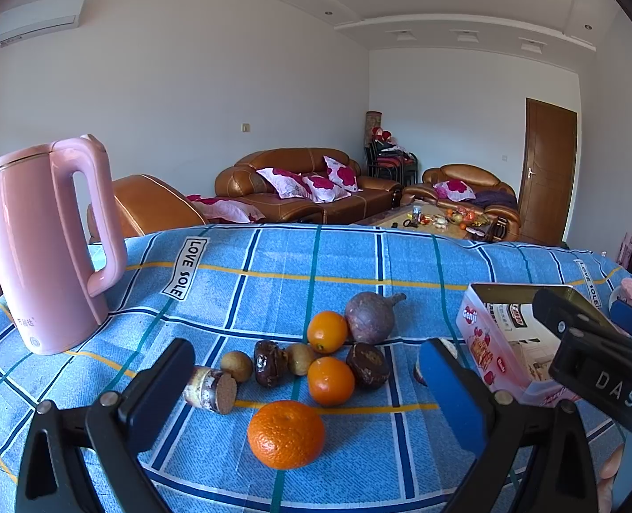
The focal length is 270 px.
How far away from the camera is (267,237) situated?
1.111 ft

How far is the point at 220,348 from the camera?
226 mm

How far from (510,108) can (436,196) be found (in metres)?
2.026

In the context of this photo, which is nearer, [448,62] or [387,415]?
[387,415]

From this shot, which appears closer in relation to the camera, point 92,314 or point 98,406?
point 98,406

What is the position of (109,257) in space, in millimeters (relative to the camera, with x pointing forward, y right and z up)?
(214, -207, 0)

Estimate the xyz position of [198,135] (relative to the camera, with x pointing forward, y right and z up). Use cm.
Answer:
(205.1, -102.2, 107.0)

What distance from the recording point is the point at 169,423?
143 millimetres

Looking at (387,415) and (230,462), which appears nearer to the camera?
(230,462)

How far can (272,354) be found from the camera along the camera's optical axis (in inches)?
7.30

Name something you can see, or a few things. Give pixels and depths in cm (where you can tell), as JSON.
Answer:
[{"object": "purple round fruit", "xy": [369, 317], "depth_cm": 22.3}, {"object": "small jar", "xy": [210, 395], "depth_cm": 15.2}, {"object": "large orange", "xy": [286, 434], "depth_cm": 12.3}, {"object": "pink kettle", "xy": [44, 244]}]

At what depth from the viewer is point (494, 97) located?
282.3cm

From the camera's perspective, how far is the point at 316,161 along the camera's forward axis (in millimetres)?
2907

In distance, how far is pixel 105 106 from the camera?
4.290ft

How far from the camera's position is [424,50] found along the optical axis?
313.5cm

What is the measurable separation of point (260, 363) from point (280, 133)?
9.783ft

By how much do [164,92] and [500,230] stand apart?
3.577 meters

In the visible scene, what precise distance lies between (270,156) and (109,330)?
99.82 inches
